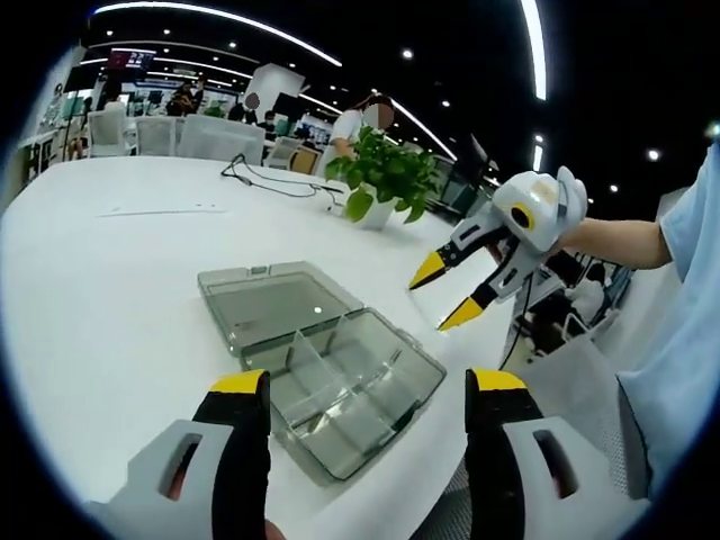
the point at 196,326 z-depth (mm): 188
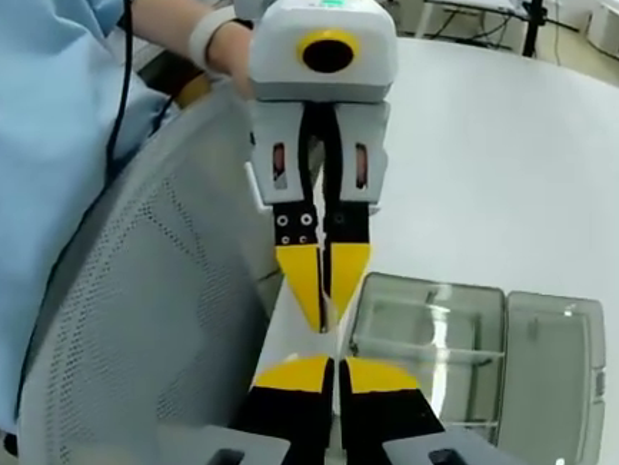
the point at 146,185 z-depth (mm): 224
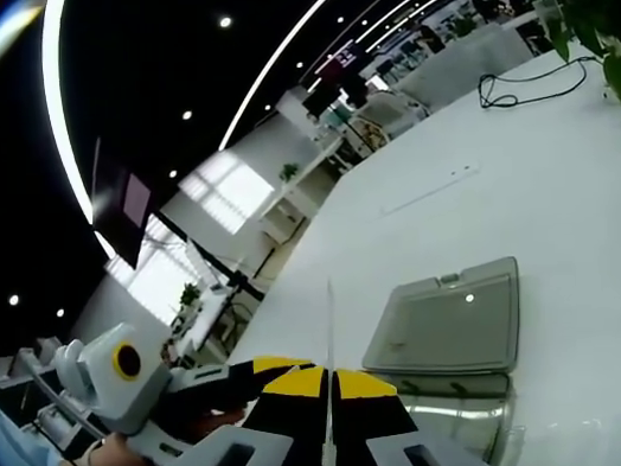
the point at 468,330 z-depth (mm): 181
